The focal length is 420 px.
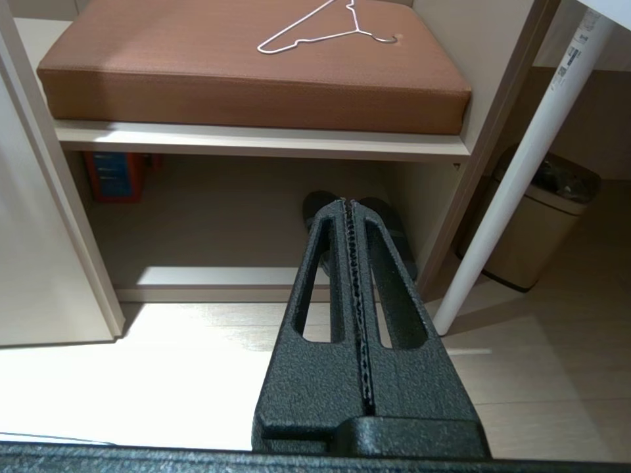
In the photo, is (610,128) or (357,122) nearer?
(357,122)

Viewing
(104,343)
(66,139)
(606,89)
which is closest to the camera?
(66,139)

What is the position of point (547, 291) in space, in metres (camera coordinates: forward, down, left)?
(1.090, 0.141, -0.595)

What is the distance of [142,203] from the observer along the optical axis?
1.074m

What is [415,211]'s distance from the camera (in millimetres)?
981

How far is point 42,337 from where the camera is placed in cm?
82.2

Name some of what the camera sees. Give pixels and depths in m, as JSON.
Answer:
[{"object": "white table leg", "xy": [513, 171], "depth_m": 0.658}, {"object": "lidded bin", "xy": [533, 230], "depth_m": 0.974}]

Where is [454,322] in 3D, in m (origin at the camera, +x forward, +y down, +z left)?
(0.995, 0.201, -0.325)

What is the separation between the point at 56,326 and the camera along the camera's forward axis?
0.806 m

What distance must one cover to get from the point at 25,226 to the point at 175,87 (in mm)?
316

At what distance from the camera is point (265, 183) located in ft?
3.824

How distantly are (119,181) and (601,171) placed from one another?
5.038 ft

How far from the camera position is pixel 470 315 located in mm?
1014

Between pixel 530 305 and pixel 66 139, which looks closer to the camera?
pixel 66 139

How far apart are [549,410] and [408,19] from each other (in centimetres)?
86.7

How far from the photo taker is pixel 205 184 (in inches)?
45.01

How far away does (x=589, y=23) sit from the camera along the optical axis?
0.506 m

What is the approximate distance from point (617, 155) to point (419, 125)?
42.65 inches
